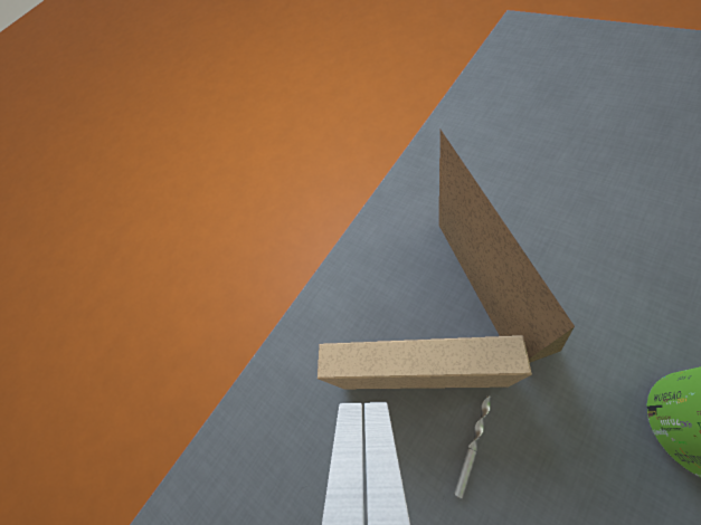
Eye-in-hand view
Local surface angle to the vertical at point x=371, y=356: 90 deg
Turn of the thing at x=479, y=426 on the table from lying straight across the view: 63 deg
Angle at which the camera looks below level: 60 deg
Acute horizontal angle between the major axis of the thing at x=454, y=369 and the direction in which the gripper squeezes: 1 deg
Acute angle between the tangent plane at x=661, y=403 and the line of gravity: 0 deg
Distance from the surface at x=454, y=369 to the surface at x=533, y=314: 0.04 m
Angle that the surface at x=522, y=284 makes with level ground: 90 deg
